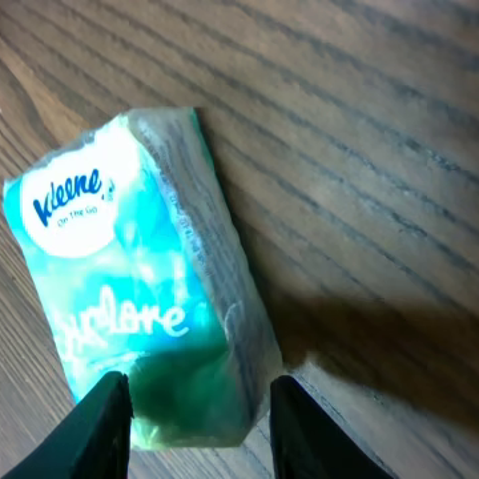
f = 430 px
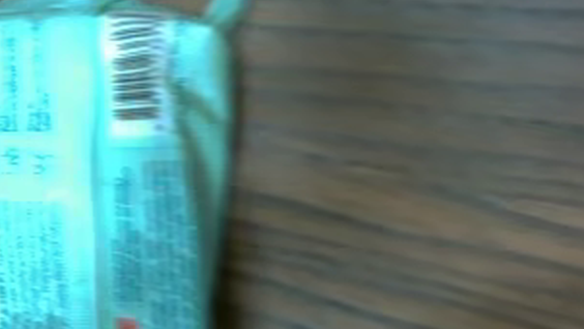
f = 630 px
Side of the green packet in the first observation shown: left.
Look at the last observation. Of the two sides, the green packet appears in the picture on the left.
